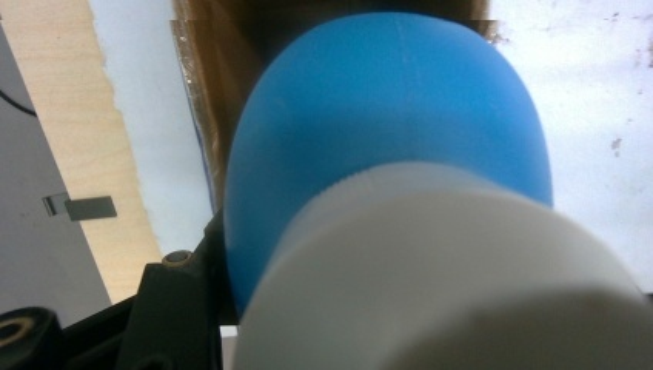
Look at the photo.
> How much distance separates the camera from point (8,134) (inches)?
I'd say 36.6 in.
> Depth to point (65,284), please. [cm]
I'd say 107.7 cm.
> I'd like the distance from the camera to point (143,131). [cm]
29.5 cm or so.
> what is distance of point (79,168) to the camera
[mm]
That's 314 mm.
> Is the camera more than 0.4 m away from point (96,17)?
No.
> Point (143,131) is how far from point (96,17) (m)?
Close to 0.094 m.
